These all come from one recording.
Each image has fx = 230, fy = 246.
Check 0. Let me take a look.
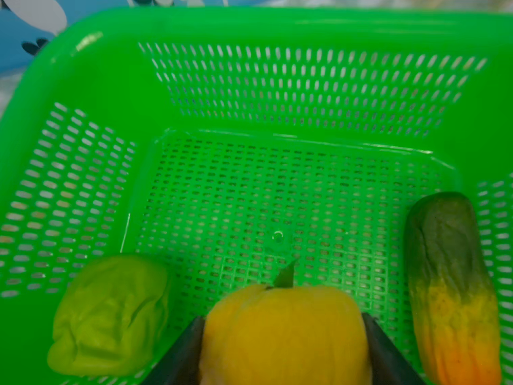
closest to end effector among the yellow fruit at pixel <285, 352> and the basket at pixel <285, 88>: yellow fruit
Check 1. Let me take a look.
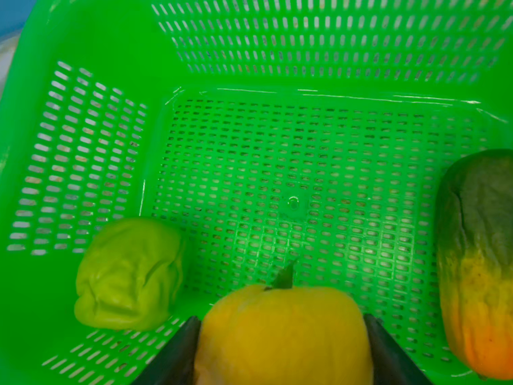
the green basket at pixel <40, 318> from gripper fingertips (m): 0.180
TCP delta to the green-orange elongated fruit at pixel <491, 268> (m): 0.115 to the right, 0.001 up, 0.030 forward
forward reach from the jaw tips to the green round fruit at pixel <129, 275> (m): 0.043
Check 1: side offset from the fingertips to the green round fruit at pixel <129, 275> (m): 0.089 to the left
